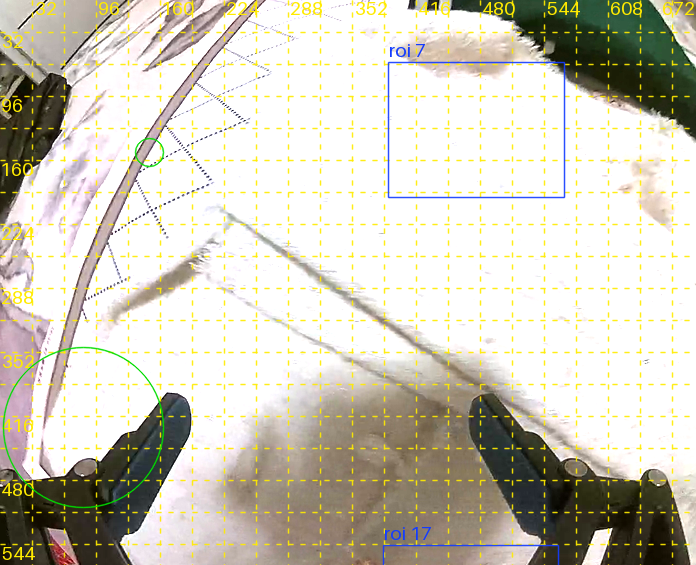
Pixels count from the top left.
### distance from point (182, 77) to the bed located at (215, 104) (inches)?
4.0

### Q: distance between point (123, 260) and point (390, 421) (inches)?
9.9

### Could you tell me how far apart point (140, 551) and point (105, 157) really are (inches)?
15.9

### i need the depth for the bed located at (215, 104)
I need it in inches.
11.5

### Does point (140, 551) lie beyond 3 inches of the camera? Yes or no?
Yes

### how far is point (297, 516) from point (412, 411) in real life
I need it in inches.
3.8

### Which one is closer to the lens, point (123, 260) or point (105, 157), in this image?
point (123, 260)

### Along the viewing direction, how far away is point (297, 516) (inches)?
6.7

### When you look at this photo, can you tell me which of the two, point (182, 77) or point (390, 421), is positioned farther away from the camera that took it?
point (182, 77)

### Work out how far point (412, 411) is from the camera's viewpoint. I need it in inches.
7.2

